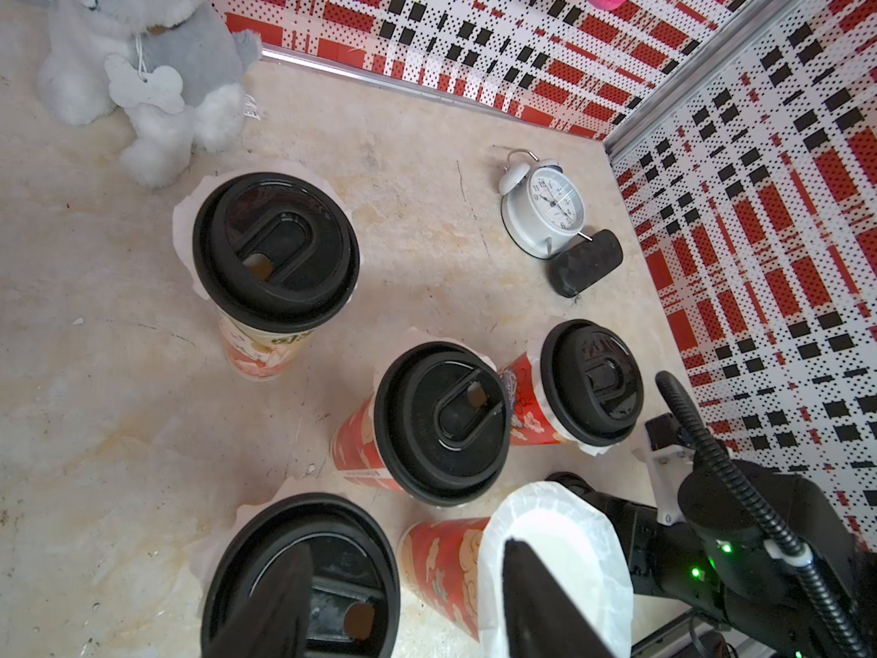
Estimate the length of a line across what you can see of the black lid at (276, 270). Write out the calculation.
Actual size: about 8.2 cm
Endpoints: (276, 173), (276, 332)
Apparent size = 332 - 173 = 159 px
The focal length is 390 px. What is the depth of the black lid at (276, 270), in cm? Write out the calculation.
Distance = focal length * actual size / apparent size = 390 * 8.2 / 159 = 20.1 cm
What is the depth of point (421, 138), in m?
0.552
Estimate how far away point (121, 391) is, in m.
0.314
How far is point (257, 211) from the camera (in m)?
0.205
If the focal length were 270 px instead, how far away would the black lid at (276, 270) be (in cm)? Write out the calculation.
Distance = focal length * actual size / apparent size = 270 * 8.2 / 159 = 13.9 cm
